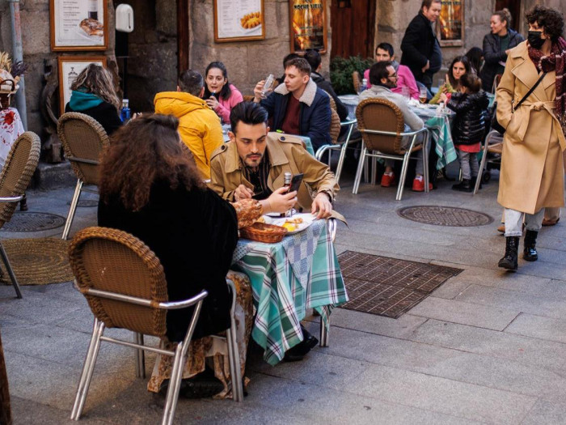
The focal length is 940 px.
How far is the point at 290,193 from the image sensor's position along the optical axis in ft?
14.8

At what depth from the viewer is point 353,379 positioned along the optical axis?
177 inches

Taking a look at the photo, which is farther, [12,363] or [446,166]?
[446,166]

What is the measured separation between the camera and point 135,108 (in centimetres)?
1122

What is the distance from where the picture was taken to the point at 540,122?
6.38m

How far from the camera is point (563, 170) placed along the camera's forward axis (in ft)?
21.6

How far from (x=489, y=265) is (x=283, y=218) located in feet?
8.42

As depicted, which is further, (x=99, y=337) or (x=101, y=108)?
(x=101, y=108)

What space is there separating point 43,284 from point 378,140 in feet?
13.0

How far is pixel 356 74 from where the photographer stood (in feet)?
36.0

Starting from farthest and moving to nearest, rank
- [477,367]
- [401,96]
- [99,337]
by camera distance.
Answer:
[401,96] → [477,367] → [99,337]

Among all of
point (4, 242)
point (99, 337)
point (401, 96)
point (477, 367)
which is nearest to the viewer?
point (99, 337)

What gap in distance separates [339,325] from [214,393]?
49.1 inches

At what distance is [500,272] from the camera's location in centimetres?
646

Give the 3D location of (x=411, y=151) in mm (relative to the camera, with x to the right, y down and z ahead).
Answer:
(1234, -582, 9114)

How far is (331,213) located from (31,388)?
1.66 m

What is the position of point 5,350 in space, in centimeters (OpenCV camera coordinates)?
(-141, 70, 471)

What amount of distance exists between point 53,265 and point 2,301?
78 centimetres

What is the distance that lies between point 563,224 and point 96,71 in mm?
4012

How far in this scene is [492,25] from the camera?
38.6 ft

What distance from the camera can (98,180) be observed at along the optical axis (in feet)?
12.6

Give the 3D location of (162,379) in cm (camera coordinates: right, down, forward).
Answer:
(-54, 75, 421)

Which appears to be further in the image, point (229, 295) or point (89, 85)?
point (89, 85)
